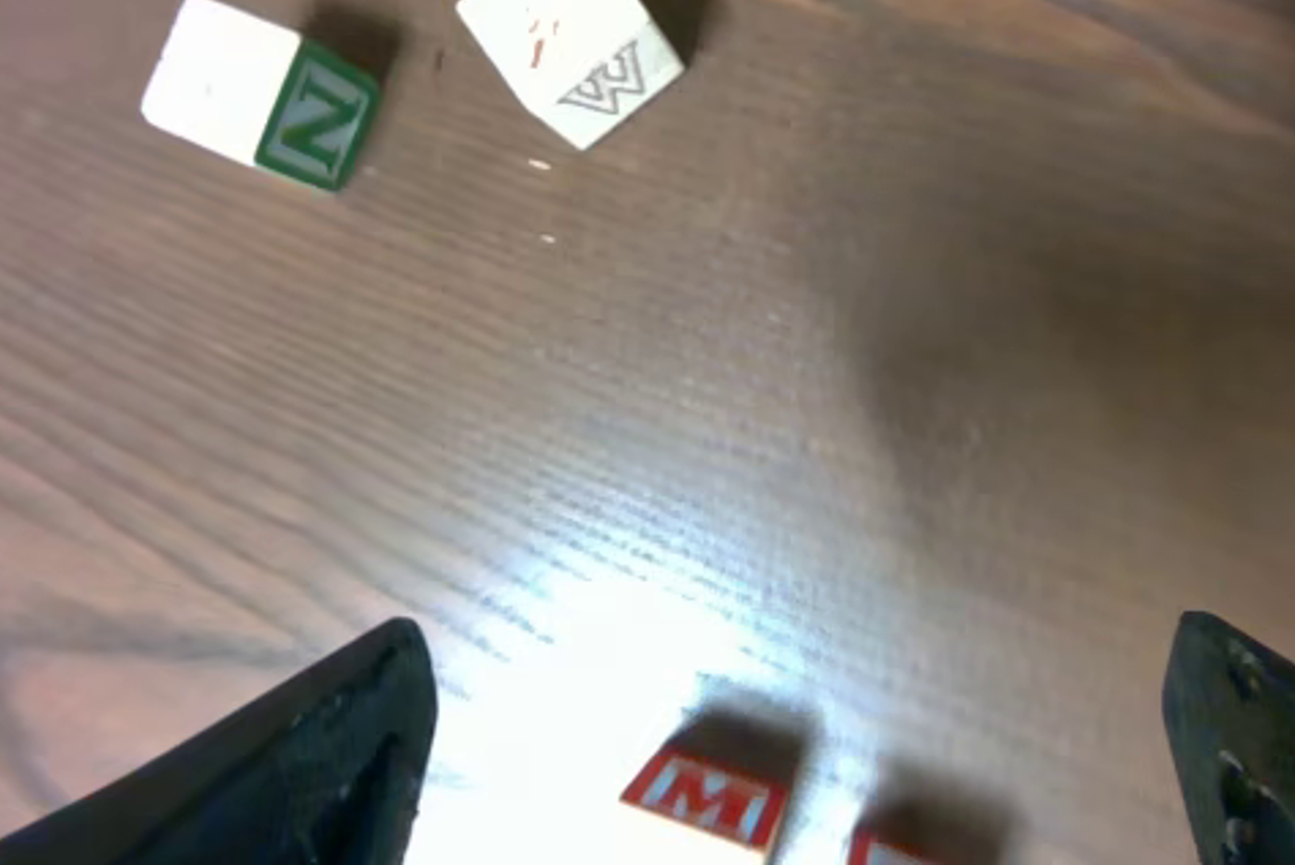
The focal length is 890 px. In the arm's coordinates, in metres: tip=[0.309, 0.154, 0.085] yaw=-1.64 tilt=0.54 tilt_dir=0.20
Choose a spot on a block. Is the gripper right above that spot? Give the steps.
Block: pixel (568, 36)
Going straight down, the gripper lands at: (854, 573)
Offset right in the image ~ -0.055 m
Offset up in the image ~ 0.108 m
Image right, in the arm's axes = (cos(yaw), sin(yaw)) = (cos(-1.64), sin(-1.64)) = (-0.069, -0.998)
Image up, in the arm's axes = (-sin(yaw), cos(yaw)) = (0.998, -0.069)
Move = offset right * image right + offset up * image up = -0.055 * (-0.069, -0.998) + 0.108 * (0.998, -0.069) = (0.112, 0.047) m
Goal = tip + move = (0.309, 0.154) + (0.112, 0.047) = (0.421, 0.201) m
Length of the move = sqrt(0.112**2 + 0.047**2) = 0.121 m
Lined up (within 0.02 m)? 0.121 >= 0.02, so no
